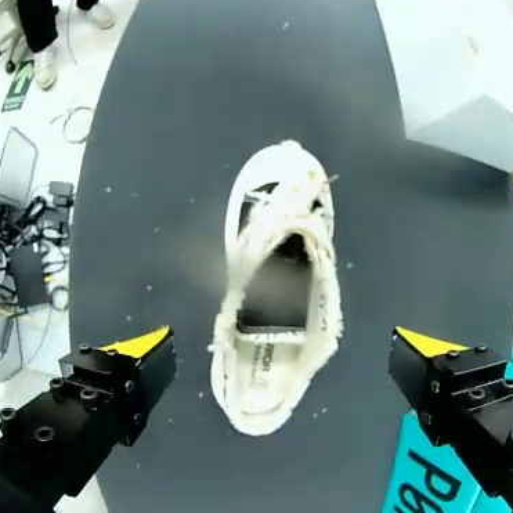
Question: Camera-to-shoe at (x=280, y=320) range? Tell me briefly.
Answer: The depth is 215 mm.

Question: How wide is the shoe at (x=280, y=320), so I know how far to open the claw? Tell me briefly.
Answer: Something like 76 mm.

